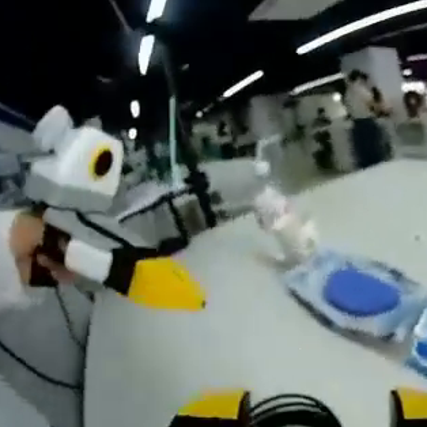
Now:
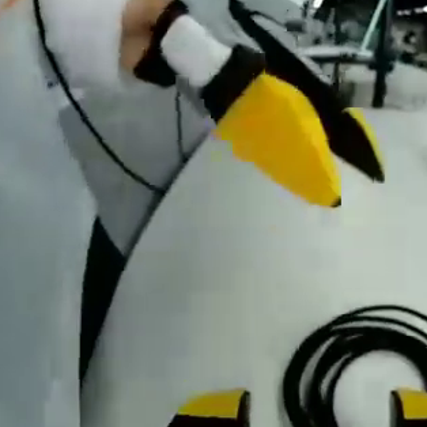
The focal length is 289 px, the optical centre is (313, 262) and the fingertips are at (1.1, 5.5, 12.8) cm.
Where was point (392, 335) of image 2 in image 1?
[281, 414]
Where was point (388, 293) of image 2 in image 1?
[266, 386]
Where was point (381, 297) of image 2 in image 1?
[263, 391]
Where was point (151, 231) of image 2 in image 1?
[89, 417]
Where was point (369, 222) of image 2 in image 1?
[229, 338]
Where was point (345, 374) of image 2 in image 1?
out of view
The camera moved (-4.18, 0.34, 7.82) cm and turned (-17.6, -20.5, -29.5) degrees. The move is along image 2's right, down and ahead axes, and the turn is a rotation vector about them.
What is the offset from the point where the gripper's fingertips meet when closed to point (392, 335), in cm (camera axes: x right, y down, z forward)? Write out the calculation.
Match in image 1: (281, 414)
Lens distortion: too large to triangulate
Depth ≈ 18.9 cm
Right of the camera ≈ 5.4 cm
Down from the camera ≈ 5.0 cm
From the fingertips = (right, down, depth) − fingertips = (5.4, 5.0, 18.9) − (1.1, 5.5, 12.8) = (4.3, -0.5, 6.1) cm
Between the fingers? no
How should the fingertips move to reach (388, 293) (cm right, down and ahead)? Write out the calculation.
Match in image 1: (266, 386)
Lens distortion: too large to triangulate
Depth ≈ 22.3 cm
Right of the camera = (x − centre x) × depth / focal length = (388 − 313) × 22.3 / 289 = 5.8 cm
Down from the camera = (y − centre y) × depth / focal length = (293 − 262) × 22.3 / 289 = 2.4 cm
From the fingertips = (right, down, depth) − fingertips = (5.8, 2.4, 22.3) − (1.1, 5.5, 12.8) = (4.7, -3.1, 9.5) cm
Between the fingers? no
